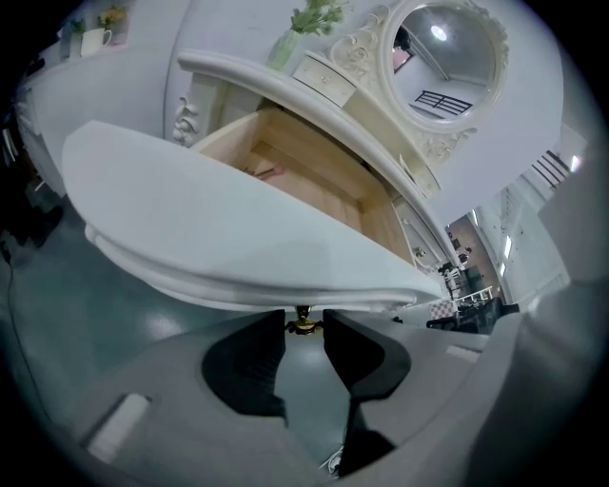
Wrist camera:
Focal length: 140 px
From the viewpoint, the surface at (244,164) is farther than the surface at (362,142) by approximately 4.1 cm.
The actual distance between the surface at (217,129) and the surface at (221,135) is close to 15.7 cm.
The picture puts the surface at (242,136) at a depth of 16.7 cm.
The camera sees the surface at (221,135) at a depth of 12.1 cm.
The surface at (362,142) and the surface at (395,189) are 18.3 cm apart.
